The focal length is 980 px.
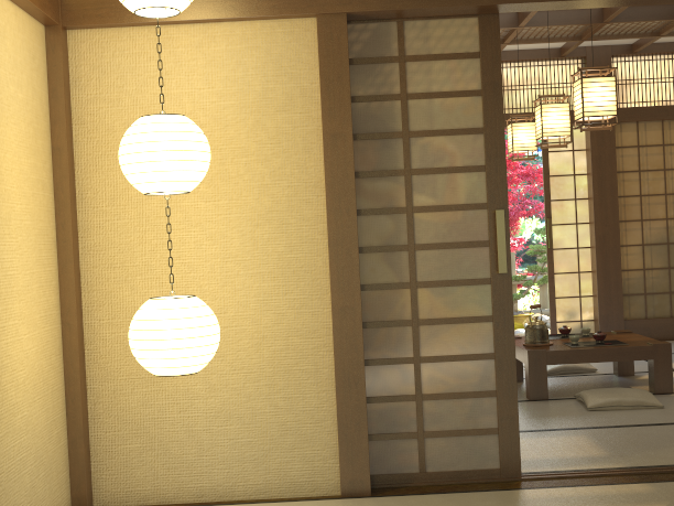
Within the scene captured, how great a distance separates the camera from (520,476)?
15.4 ft

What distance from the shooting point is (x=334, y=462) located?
4568 millimetres

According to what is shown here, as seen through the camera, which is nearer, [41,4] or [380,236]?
[41,4]

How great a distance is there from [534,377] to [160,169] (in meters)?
3.87

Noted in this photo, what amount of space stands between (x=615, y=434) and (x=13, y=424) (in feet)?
11.0

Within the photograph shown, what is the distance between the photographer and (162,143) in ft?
12.1

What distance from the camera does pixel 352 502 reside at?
173 inches

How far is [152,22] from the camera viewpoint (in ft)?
14.7

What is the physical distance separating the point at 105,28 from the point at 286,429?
2048mm

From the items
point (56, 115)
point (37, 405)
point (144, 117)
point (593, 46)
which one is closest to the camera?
point (144, 117)

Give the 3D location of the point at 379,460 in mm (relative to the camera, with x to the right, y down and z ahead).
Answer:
(204, 997, 4700)

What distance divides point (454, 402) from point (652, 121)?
6.19 m

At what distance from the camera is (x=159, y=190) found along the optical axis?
378cm

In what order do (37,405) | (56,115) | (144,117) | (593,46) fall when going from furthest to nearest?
(593,46) → (56,115) → (37,405) → (144,117)

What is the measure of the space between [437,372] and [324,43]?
5.38 ft

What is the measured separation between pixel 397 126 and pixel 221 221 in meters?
0.95

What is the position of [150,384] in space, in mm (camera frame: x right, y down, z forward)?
(-872, 612, 4557)

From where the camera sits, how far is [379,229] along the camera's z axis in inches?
184

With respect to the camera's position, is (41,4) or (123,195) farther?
(123,195)

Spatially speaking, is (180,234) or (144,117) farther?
(180,234)

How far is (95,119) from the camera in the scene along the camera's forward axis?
4.54 m

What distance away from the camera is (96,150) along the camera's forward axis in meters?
4.54

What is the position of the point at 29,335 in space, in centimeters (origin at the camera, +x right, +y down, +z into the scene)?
(-126, 34, 398)
